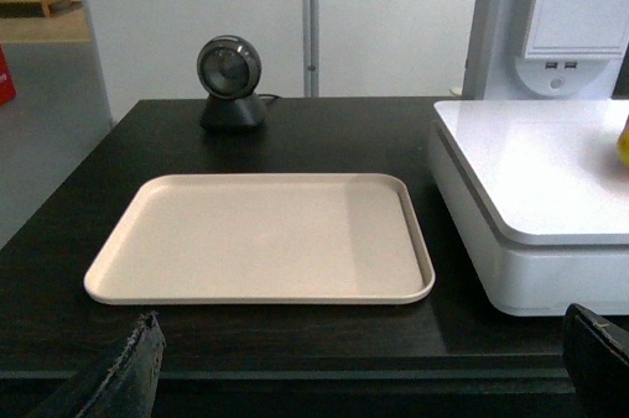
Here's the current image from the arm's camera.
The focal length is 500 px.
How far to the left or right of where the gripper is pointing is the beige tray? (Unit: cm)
left 12.2
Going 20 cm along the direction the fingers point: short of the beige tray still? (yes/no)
yes
